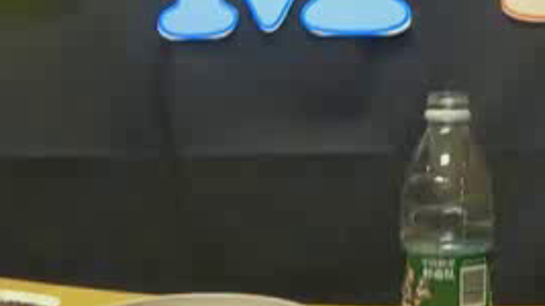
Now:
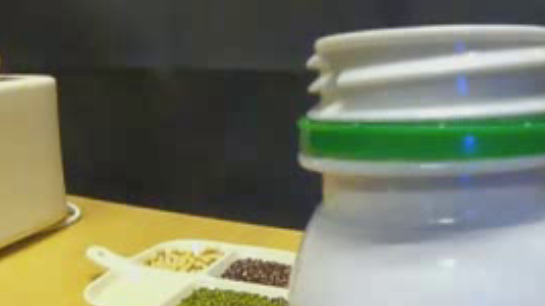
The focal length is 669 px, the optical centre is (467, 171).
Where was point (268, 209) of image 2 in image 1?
[64, 274]
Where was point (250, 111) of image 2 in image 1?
[48, 193]
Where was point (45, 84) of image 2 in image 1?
out of view
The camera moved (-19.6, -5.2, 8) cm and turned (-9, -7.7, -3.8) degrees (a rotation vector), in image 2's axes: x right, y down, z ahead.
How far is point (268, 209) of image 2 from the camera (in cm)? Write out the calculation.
Same point in image 1: (64, 274)
Lens distortion: too large to triangulate
Depth by eye: about 79.0 cm
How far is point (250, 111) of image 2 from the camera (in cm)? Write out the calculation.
Same point in image 1: (48, 193)
Lens distortion: too large to triangulate
Depth by eye: about 77.0 cm
